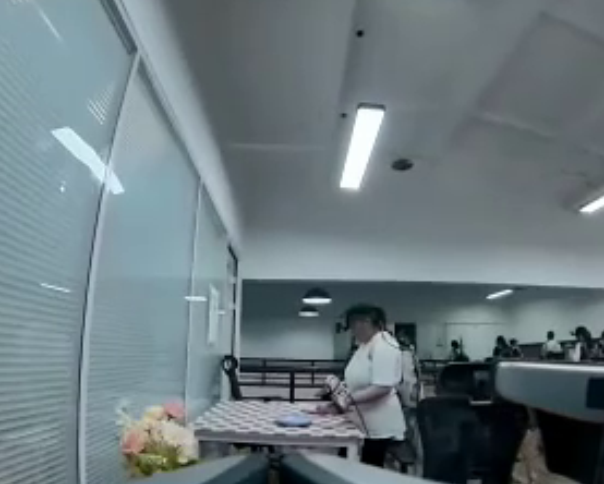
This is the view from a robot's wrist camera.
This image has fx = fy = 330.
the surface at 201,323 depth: 2.22 metres
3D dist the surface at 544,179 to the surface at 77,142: 5.52 metres
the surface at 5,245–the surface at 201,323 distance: 1.75 metres
